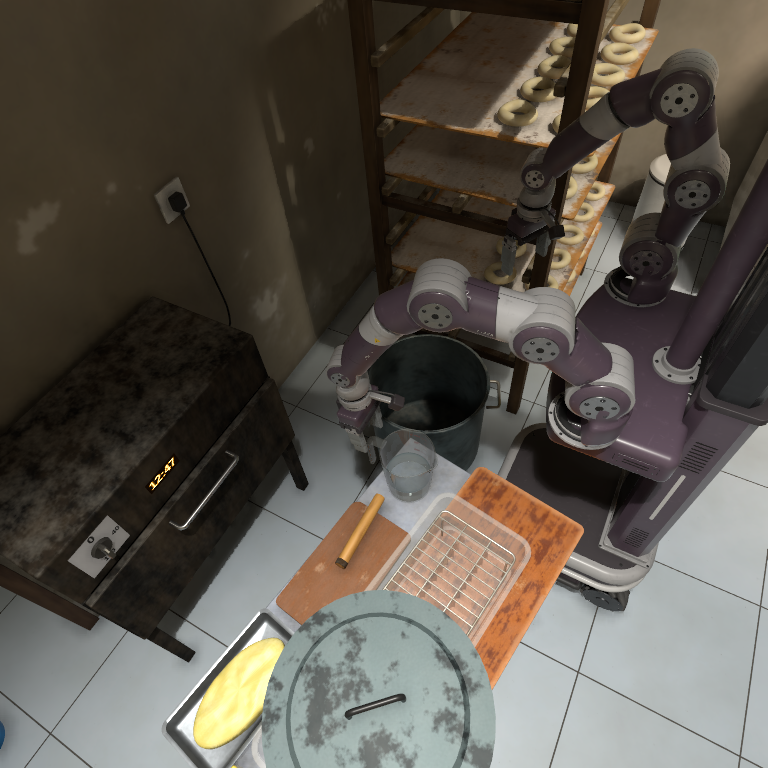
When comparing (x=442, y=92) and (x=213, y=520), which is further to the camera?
(x=442, y=92)

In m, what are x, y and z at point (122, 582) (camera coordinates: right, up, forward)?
(-0.544, -0.413, 1.136)

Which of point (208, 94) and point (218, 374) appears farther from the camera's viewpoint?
point (208, 94)

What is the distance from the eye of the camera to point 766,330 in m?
0.779

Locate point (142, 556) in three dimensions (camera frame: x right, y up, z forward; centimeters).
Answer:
(-51.5, -36.8, 116.5)

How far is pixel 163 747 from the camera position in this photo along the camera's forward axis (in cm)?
144.3

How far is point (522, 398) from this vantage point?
203.8cm

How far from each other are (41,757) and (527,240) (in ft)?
5.910

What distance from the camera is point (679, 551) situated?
165.6 cm

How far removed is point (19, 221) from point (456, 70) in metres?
1.175

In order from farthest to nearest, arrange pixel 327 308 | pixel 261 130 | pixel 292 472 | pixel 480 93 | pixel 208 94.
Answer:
pixel 327 308
pixel 292 472
pixel 261 130
pixel 480 93
pixel 208 94

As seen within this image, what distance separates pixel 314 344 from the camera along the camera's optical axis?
89.65 inches

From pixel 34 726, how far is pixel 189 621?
459mm

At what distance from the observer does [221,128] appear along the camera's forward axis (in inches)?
56.19

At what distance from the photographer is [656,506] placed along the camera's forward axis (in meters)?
1.194

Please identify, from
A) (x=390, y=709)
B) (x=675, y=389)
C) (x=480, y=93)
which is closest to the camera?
(x=390, y=709)

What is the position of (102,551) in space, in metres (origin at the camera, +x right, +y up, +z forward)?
(-0.544, -0.323, 1.054)

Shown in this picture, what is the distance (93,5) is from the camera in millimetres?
1040

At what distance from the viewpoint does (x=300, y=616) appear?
3.635 feet

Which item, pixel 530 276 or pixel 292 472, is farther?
pixel 292 472

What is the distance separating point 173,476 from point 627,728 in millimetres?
1294

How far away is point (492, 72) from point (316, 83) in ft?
1.813

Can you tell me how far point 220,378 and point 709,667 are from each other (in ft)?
4.861
